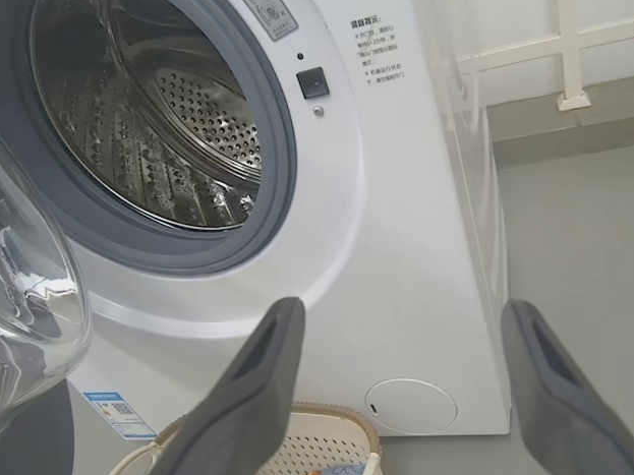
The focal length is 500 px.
estimated depth of point <1, 15> (mm): 501
point <292, 473> depth (from camera) (mm): 631
point <39, 121> z-depth (mm): 599
lens-to-point <593, 179> distance (mm): 1017
point <312, 198> depth value (mm): 477
distance from point <39, 121> to point <312, 198> (mm): 333
distance from point <437, 434> to point <1, 15> (mm): 642
